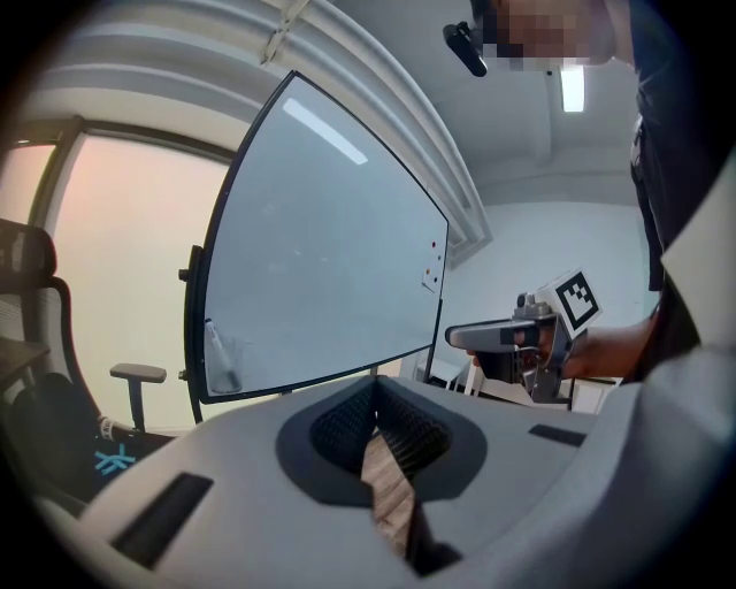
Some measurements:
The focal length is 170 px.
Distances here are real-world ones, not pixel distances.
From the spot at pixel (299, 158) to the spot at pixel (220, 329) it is 451 mm.
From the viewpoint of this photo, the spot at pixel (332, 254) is 487 mm away.
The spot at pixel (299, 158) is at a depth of 364 mm.
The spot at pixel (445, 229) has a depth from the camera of 1133 mm.
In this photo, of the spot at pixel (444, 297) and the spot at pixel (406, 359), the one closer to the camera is the spot at pixel (406, 359).
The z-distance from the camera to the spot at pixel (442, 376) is 1506 mm.
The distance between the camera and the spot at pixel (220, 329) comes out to 290 mm.
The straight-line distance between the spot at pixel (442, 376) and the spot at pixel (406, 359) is 387 mm.
